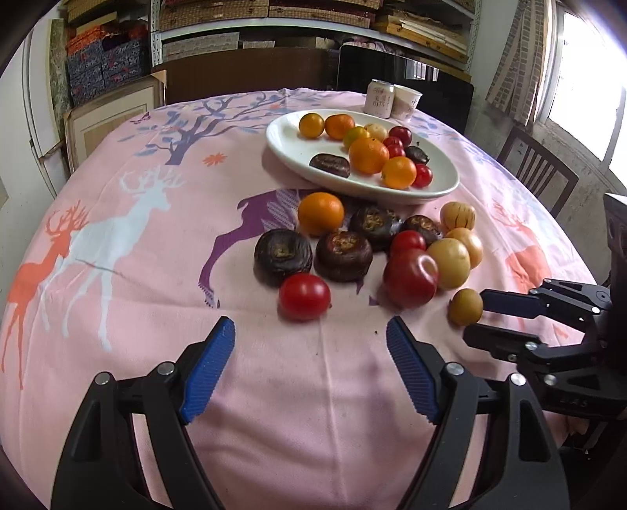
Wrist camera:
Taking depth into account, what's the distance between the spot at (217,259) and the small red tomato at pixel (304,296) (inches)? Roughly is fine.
Around 3 inches.
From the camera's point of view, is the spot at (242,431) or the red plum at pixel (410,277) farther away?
The red plum at pixel (410,277).
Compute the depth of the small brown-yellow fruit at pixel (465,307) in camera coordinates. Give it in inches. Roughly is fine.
Around 6 inches.
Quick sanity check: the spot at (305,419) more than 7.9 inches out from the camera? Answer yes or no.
No.
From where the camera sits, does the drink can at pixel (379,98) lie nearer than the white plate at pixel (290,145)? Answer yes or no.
No.
